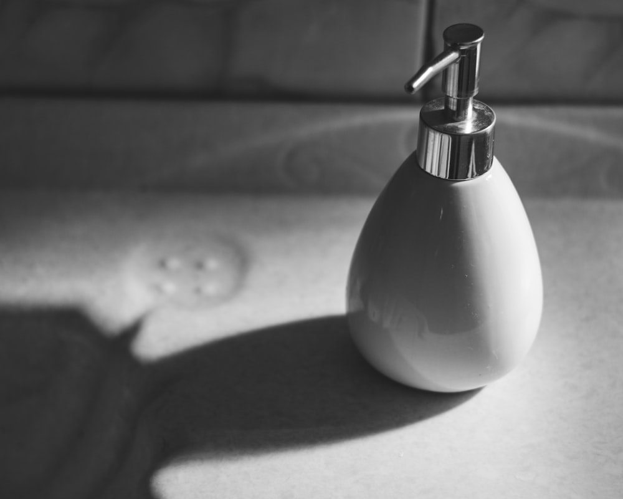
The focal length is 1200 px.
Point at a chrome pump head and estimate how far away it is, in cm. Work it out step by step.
Location: (455, 111)
Opposite edges: (454, 179), (456, 25)
Size in pixels = √((456 - 454)² + (179 - 25)²) = 154 px
Real size ≈ 7.0 cm
Distance from the camera = focal length · real size / size in pixels = 1200 · 7.0 / 154 = 54.5 cm
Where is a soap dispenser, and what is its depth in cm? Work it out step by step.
Location: (446, 246)
Opposite edges: (438, 390), (461, 24)
Size in pixels = √((461 - 438)² + (390 - 24)²) = 367 px
Real size ≈ 17.1 cm
Distance from the camera = focal length · real size / size in pixels = 1200 · 17.1 / 367 = 55.9 cm
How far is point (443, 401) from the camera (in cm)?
60.8
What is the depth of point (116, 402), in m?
0.635
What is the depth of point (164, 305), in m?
0.673
